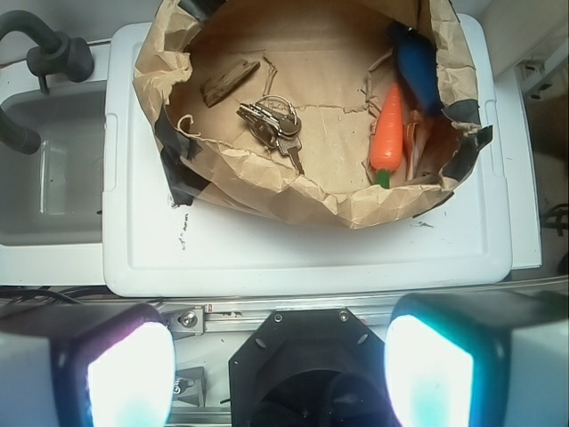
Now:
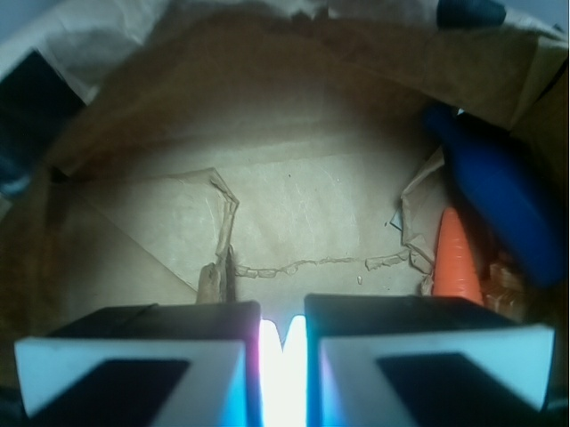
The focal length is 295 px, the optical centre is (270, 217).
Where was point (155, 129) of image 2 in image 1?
[236, 26]
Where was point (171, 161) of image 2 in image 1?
[242, 45]
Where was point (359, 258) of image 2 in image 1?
[340, 106]
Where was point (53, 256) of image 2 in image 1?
[177, 88]
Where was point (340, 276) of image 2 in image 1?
[328, 114]
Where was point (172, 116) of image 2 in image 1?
[247, 18]
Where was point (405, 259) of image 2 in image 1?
[366, 109]
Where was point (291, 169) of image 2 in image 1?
[308, 55]
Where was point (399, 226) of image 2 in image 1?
[365, 91]
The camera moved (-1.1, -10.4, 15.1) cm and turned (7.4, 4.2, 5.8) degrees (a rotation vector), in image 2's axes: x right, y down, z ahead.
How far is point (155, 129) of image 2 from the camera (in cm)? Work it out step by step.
Same point in image 1: (236, 26)
Lens distortion: too large to triangulate
Depth ≈ 16.1 cm
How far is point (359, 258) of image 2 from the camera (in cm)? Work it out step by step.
Same point in image 1: (340, 106)
Lens distortion: small
With the camera's turn undone = (340, 106) rotated by (-7.4, -4.2, -5.8) degrees = (306, 144)
Disparity in y = 144 - 258 = -114 px
Pixels from centre = 144 - 217 = -73 px
Depth = (focal length × move down - pixels from centre × move ahead) / disparity = (295 × (-10.4) - (-73) × 15.1) / (-114) = (-3068 - (-1102.3)) / (-114) = -1965.7 / (-114) = 17.2 cm
